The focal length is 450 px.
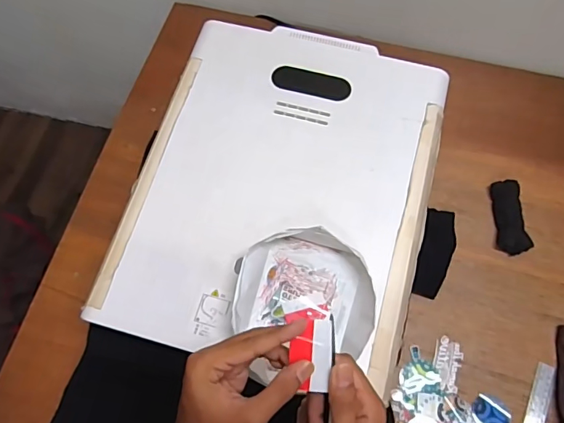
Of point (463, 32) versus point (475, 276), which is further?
point (463, 32)

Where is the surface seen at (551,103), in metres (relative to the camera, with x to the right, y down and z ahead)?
(0.531, -0.213, 0.895)

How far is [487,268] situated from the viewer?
775 mm

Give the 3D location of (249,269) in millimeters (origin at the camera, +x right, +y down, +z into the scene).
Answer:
(-40, 71, 554)

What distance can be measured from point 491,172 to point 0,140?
1.83 m

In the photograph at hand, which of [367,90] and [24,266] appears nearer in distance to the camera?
[367,90]

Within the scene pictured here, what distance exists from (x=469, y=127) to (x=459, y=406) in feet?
1.69

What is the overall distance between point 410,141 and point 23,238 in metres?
0.90

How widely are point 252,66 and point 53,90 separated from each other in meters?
1.45

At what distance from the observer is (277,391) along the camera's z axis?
36.5cm

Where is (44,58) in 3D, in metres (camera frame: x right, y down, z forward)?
(-0.932, -0.601, 1.785)

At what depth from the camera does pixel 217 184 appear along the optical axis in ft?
2.13

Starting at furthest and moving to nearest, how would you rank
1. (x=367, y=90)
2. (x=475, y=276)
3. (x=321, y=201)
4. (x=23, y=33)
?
(x=23, y=33)
(x=475, y=276)
(x=367, y=90)
(x=321, y=201)

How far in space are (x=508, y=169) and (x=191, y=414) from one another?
71.1 centimetres

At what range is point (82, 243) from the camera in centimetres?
79.8

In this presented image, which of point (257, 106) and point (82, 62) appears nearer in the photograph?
point (257, 106)

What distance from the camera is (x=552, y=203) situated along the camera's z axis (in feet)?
2.66

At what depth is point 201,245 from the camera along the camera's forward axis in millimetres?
615

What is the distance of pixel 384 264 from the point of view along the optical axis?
0.60 m

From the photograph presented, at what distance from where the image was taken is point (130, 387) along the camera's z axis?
64.8 centimetres

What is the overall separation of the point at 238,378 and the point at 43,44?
1808 mm

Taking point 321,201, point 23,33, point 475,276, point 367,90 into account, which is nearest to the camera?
point 321,201

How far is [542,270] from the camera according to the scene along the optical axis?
2.525ft
